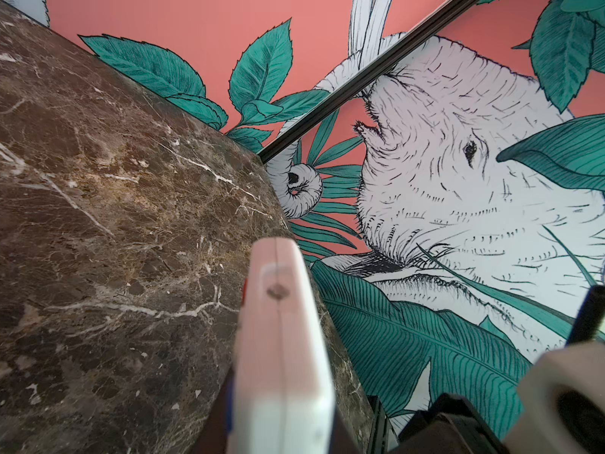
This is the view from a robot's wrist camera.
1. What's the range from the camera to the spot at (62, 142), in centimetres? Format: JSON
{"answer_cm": 23.8}
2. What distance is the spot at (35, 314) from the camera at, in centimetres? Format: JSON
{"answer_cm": 16.7}
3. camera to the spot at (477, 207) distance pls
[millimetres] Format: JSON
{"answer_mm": 656}
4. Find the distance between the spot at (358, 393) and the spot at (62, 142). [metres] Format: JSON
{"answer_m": 0.692}
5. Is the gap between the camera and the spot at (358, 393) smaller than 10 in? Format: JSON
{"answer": false}
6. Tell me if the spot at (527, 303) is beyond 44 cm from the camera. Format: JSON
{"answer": true}
